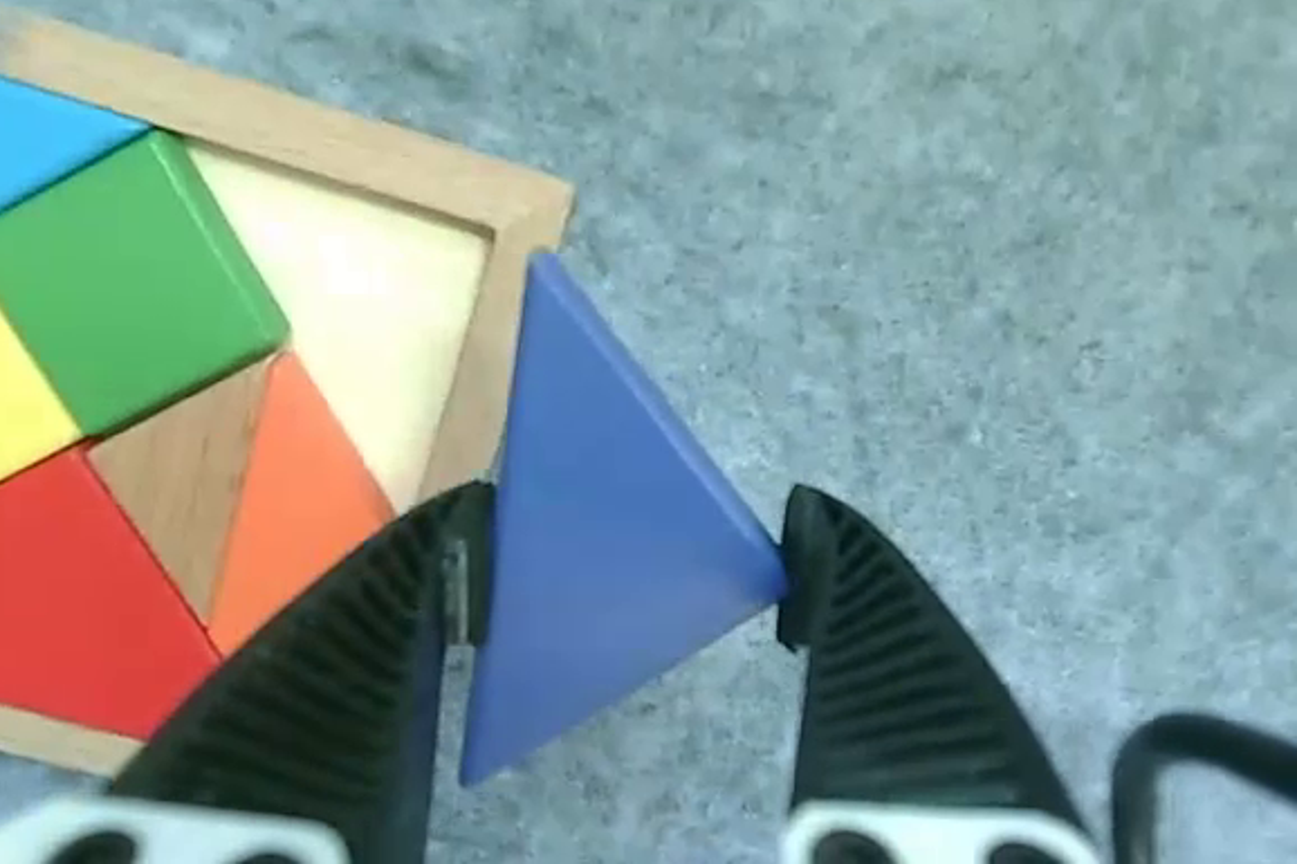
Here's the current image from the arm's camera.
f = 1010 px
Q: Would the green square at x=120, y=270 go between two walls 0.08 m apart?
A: Yes.
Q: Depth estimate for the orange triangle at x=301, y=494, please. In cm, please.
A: 16.1 cm.
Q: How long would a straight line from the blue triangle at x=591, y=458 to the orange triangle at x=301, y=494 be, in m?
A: 0.072 m.
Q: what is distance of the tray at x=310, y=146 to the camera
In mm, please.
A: 150 mm.
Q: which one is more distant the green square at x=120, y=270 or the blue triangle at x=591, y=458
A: The green square.
